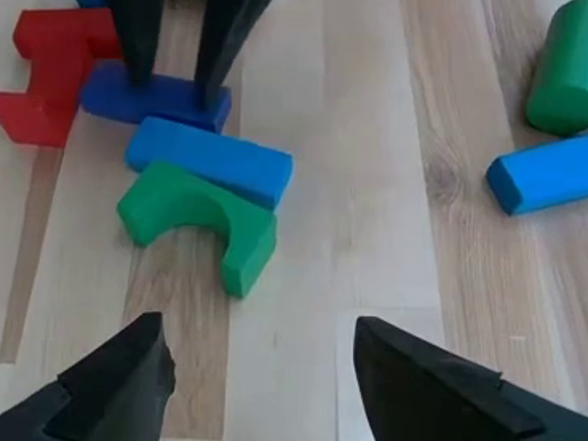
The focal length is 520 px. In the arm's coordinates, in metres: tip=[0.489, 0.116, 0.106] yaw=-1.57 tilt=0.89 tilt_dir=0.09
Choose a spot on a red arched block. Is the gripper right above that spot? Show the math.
Red arched block: pixel (66, 37)
Where the gripper would land: (275, 428)
Offset right in the picture ≈ -0.099 m
Offset up in the picture ≈ 0.193 m
Picture right, in the arm's axes = (cos(yaw), sin(yaw)) = (cos(-1.57), sin(-1.57)) = (0.001, -1.000)
Picture up, in the arm's axes = (-sin(yaw), cos(yaw)) = (1.000, 0.001)
Move = offset right × picture right + offset up × picture up = -0.099 × (0.001, -1.000) + 0.193 × (1.000, 0.001) = (0.193, 0.099) m
Target = tip + move = (0.489, 0.116) + (0.193, 0.099) = (0.682, 0.215) m
Length of the move = √(0.193² + 0.099²) = 0.217 m
Lined up (within 0.02 m)? 0.217 ≥ 0.02, so no
